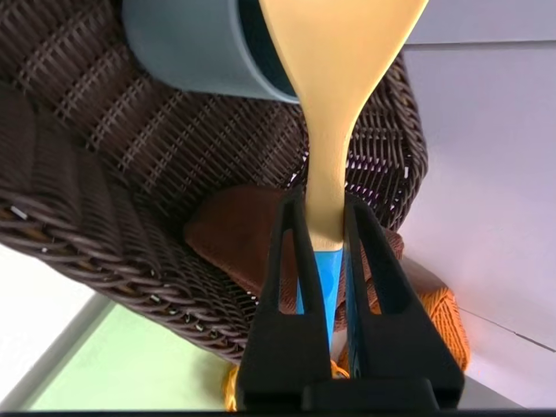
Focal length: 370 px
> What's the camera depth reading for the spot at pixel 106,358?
about 26.5 centimetres
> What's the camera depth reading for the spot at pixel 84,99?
about 20.1 centimetres
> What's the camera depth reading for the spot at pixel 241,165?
about 27.5 centimetres
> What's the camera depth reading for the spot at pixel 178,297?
about 17.1 centimetres
